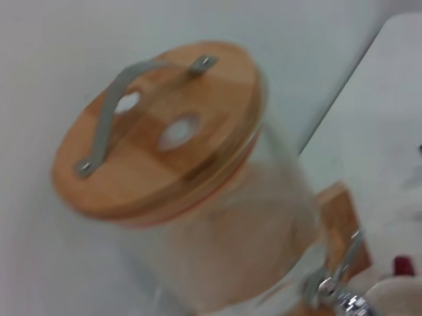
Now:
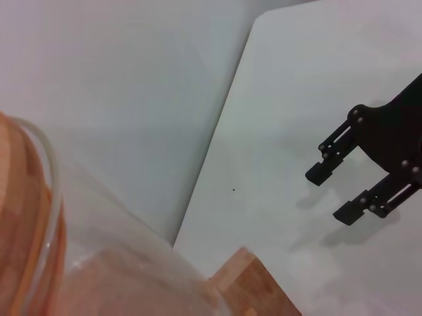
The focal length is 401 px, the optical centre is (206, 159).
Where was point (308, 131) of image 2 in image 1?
[413, 122]
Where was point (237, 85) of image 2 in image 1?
[357, 74]
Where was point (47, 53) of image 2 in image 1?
[225, 24]
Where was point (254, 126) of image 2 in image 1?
[365, 111]
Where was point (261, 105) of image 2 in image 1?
[376, 94]
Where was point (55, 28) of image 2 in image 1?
[234, 6]
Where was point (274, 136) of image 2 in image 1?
[382, 122]
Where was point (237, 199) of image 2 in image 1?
[337, 165]
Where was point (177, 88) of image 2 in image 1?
[306, 67]
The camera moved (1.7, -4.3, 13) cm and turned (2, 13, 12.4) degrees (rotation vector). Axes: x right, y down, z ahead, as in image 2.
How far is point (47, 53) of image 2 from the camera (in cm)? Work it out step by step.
Match in image 1: (225, 24)
Lens distortion: small
With the camera's turn undone = (225, 24) rotated by (-2, -13, -12.4) degrees = (106, 45)
Disparity in x = 106 - 47 = 59 px
Pixels from centre = 106 - 206 = -100 px
Depth = (focal length * move right - pixels from centre * move ahead) / disparity = (401 * 1.7 - (-100) * 13) / 59 = (681.7 - (-1300)) / 59 = 1981.7 / 59 = 33.6 cm
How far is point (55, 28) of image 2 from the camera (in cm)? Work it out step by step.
Match in image 1: (234, 6)
Lens distortion: small
With the camera's turn undone = (234, 6) rotated by (-2, -13, -12.4) degrees = (111, 26)
Disparity in x = 111 - 55 = 56 px
Pixels from centre = 111 - 206 = -95 px
Depth = (focal length * move right - pixels from centre * move ahead) / disparity = (401 * 1.7 - (-95) * 13) / 56 = (681.7 - (-1235)) / 56 = 1916.7 / 56 = 34.2 cm
